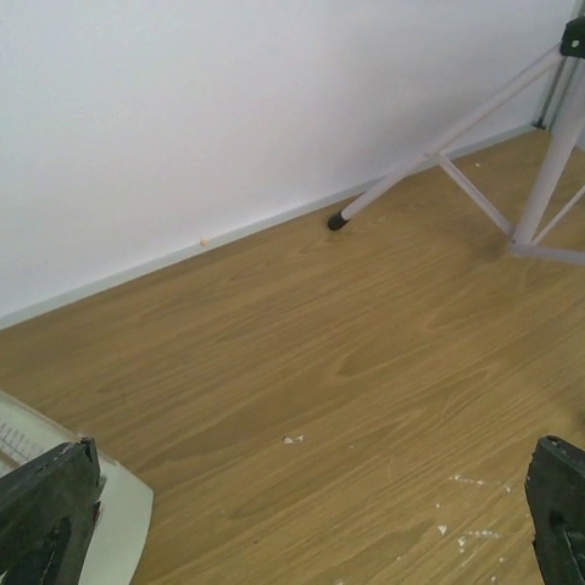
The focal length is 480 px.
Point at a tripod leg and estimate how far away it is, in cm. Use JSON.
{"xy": [552, 57], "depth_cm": 38.4}
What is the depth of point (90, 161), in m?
0.45
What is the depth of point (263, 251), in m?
0.57
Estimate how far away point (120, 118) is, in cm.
44.5
